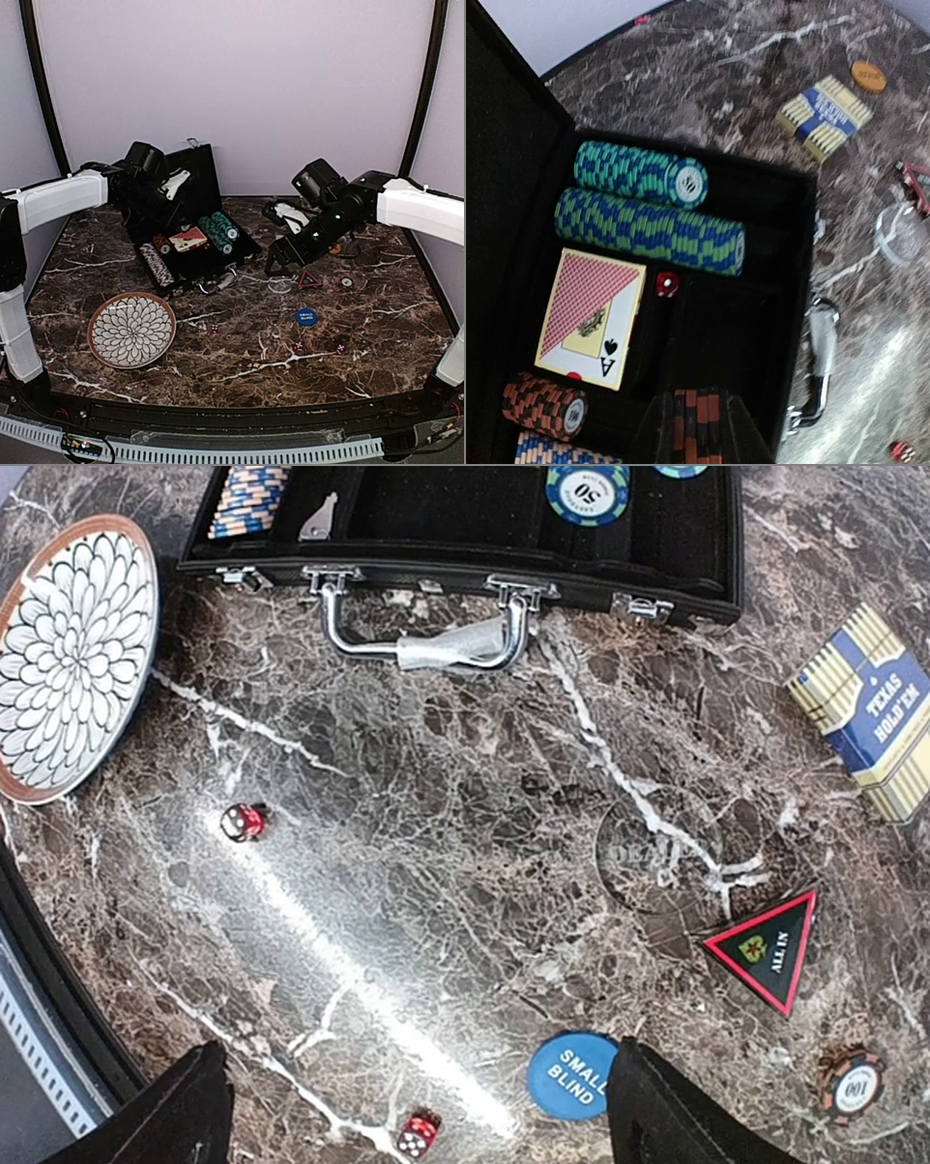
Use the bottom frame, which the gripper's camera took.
Find: distance between gripper tips and the blue button at (569, 1075). Measure in meters.

0.170 m.

what sideways move puts the gripper in line with the red die at (245, 820)? Measure in meters.

0.090 m left.

how far left-right is the boxed deck at (869, 706) relative to the hand
Measure in meters.

0.210 m right.

up or down, tool frame, gripper line to the boxed deck at (869, 706), how far
Measure in meters.

0.051 m up.

I need the approach-axis distance from the fingertips to the boxed deck at (869, 706). Measure in meters.

0.125 m.

